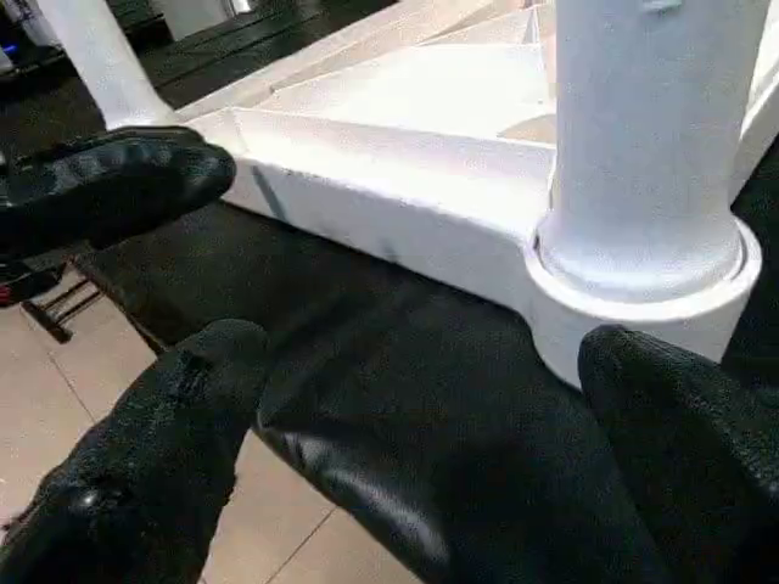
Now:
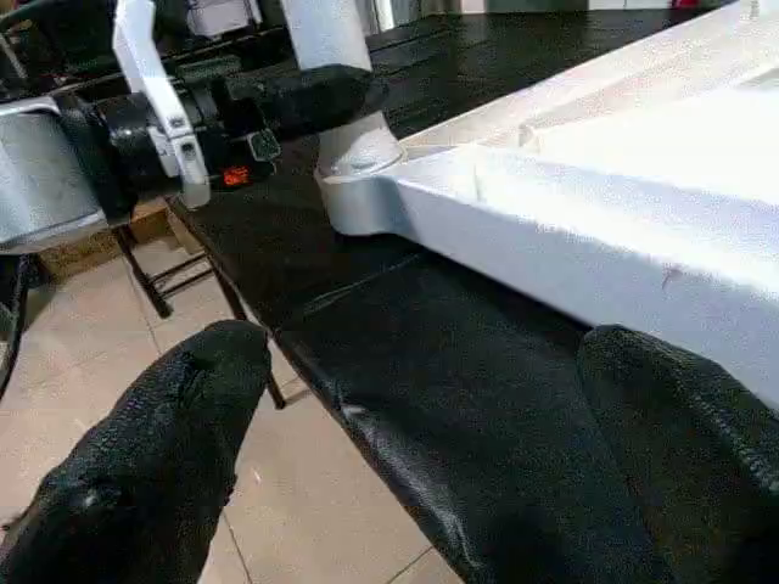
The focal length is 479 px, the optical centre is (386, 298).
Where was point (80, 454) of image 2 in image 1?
on the gripper
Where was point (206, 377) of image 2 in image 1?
on the gripper
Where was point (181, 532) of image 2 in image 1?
on the gripper
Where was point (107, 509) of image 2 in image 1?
on the gripper
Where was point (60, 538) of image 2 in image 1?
on the gripper
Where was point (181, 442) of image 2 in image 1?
on the gripper
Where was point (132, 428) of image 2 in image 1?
on the gripper
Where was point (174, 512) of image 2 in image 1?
on the gripper
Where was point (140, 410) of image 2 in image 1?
on the gripper
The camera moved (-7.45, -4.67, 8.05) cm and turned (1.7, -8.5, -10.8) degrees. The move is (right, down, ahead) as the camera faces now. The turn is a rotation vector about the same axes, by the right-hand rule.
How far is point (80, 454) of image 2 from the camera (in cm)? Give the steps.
In image 1: it moves with the camera, so can't triangulate
Depth by eye ≈ 6.0 cm
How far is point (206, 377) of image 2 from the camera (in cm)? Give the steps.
In image 1: it moves with the camera, so can't triangulate
Depth by eye ≈ 7.6 cm
